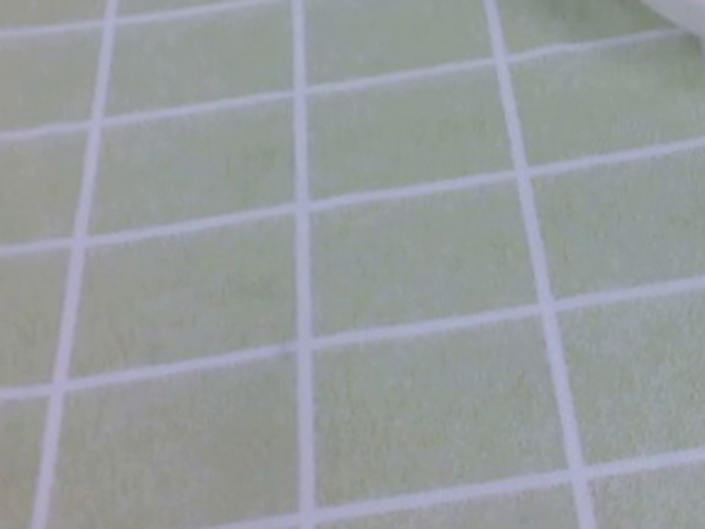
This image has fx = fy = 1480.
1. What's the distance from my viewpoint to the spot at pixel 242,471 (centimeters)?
27.8
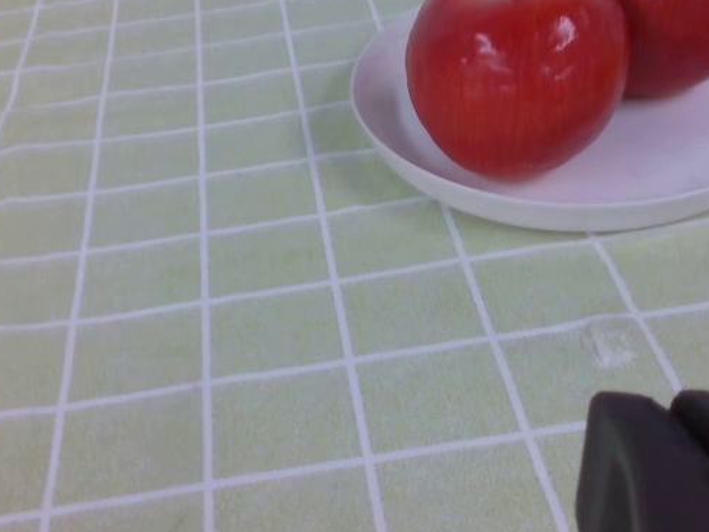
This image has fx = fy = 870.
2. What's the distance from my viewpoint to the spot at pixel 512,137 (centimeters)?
31.5
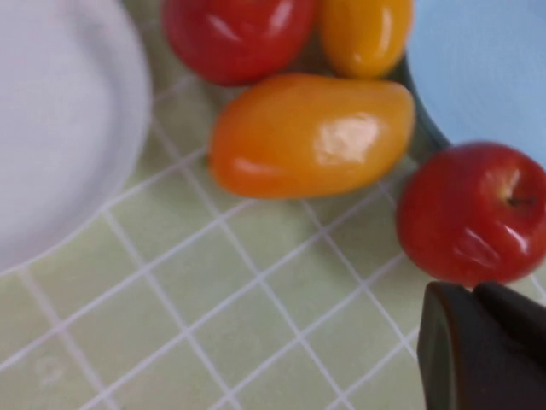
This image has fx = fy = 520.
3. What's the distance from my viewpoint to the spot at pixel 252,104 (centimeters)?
25.7
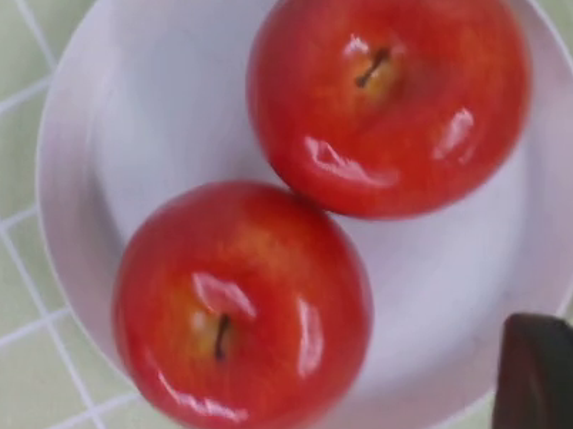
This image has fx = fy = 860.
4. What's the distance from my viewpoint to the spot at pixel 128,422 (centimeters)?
33.2
